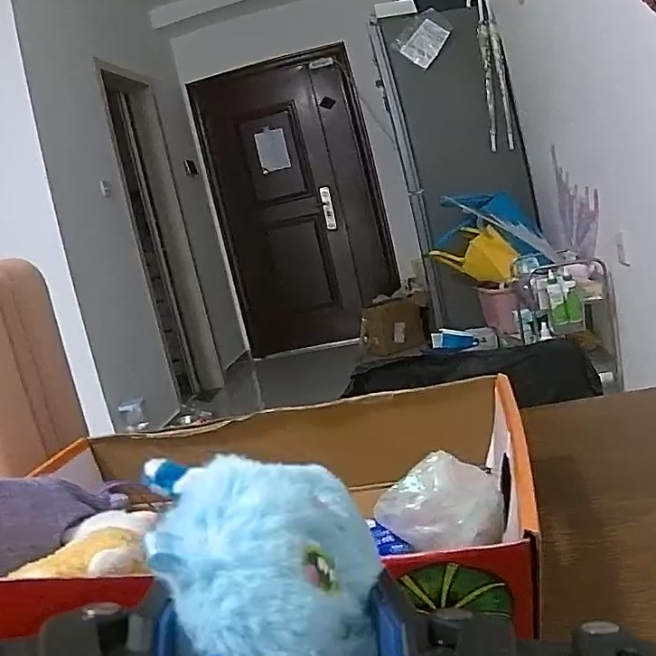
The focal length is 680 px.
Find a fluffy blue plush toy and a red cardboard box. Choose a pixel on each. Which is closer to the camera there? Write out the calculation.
Fluffy blue plush toy: pixel (264, 557), depth ~ 11.1 cm
Red cardboard box: pixel (369, 443), depth ~ 46.6 cm
Compare the depths: 11.1 < 46.6
Closer: fluffy blue plush toy
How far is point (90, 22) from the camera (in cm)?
310.8
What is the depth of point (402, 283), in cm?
462.3
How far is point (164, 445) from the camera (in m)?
0.508
